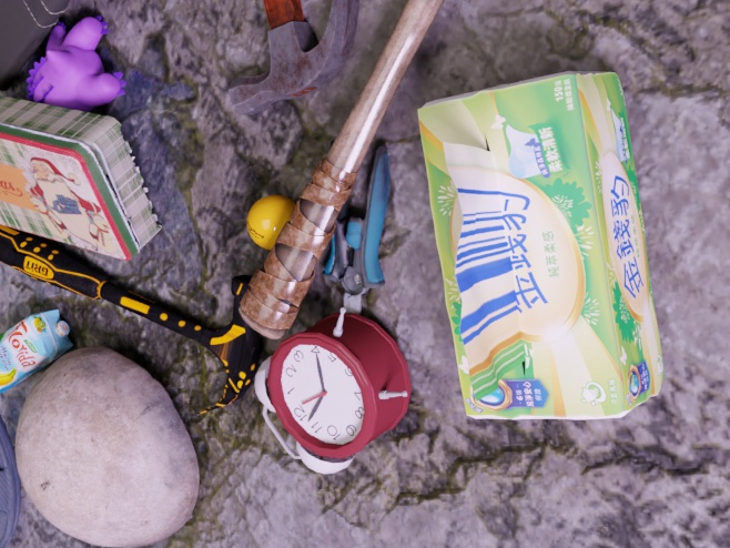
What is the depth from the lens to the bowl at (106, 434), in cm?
83.1
